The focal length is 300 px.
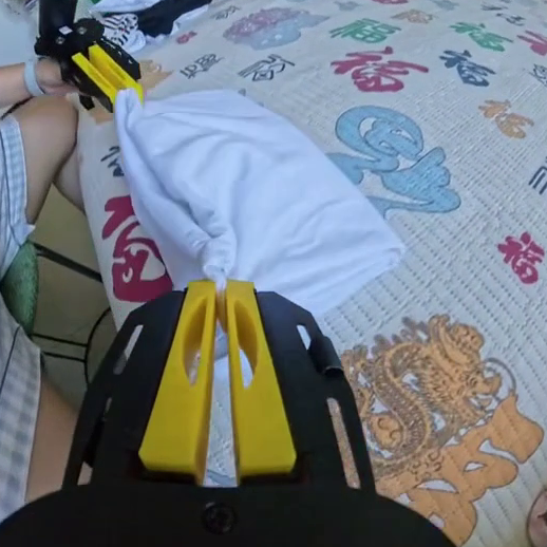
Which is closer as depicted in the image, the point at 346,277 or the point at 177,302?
the point at 177,302

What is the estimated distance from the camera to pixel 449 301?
0.213 meters

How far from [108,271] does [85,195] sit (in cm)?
16.3

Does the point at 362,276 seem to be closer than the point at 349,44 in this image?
Yes

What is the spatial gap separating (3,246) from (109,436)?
1.482ft

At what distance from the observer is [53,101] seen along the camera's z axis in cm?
44.4

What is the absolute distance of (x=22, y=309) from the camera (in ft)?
1.005

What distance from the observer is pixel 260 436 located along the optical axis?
0.062m

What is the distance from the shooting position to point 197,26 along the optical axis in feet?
1.660

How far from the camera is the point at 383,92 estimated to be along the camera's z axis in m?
0.308

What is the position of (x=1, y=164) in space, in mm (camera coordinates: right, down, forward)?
(-426, -187, 327)

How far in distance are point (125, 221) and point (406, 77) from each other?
39.1 centimetres

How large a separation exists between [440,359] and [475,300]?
2.20 inches

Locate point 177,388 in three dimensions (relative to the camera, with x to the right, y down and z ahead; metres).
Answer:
(-0.024, 0.030, 0.070)

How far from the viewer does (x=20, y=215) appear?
35.1 centimetres

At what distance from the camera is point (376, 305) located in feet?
0.732

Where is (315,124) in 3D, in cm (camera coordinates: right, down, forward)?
(5.0, -16.3, 30.6)

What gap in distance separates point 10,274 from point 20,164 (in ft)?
0.629

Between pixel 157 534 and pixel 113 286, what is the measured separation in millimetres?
308

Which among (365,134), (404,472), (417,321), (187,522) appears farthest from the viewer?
(365,134)

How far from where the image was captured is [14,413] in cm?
18.4

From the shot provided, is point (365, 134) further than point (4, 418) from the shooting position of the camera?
Yes

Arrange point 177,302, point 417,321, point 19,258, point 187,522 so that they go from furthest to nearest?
point 19,258 > point 417,321 > point 177,302 > point 187,522
